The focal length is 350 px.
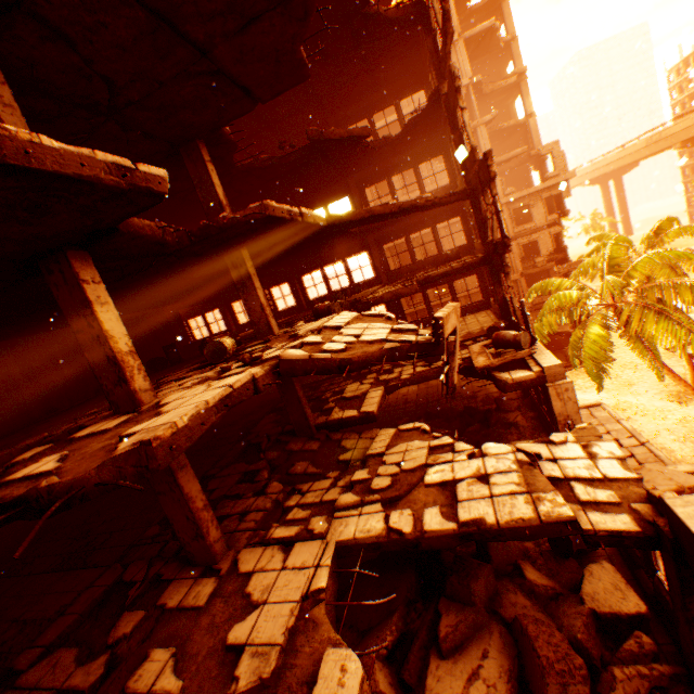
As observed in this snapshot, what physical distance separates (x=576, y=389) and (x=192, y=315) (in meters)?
28.8

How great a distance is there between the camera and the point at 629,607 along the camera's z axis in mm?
5559

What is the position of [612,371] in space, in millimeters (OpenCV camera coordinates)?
(21155, 1947, 27688)

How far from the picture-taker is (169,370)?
40.7 feet

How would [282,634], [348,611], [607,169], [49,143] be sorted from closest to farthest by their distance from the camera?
1. [49,143]
2. [282,634]
3. [348,611]
4. [607,169]

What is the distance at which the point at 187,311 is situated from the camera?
73.4 ft

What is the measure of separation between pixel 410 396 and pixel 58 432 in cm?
1505

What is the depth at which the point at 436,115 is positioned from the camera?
13719mm

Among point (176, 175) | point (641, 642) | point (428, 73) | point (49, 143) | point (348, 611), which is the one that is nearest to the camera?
point (49, 143)

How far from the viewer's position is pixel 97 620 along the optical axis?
19.5 ft

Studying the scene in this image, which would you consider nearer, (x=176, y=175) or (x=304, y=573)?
(x=304, y=573)

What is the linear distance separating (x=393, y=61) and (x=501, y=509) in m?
17.1

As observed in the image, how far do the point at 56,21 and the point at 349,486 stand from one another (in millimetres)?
9072

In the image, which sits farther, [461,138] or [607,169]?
[607,169]

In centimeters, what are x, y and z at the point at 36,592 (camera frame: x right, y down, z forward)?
(-648, 512, 723)

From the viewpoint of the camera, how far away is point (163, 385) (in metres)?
7.70

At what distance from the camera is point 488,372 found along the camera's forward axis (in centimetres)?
1020

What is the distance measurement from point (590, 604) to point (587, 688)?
1.31 meters

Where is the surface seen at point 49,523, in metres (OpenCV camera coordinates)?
(-8.93, 5.29, 10.41)

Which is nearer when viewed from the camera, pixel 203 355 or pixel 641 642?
pixel 641 642

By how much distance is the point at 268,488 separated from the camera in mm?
8211

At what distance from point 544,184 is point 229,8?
28.4 metres

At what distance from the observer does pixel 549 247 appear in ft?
93.4
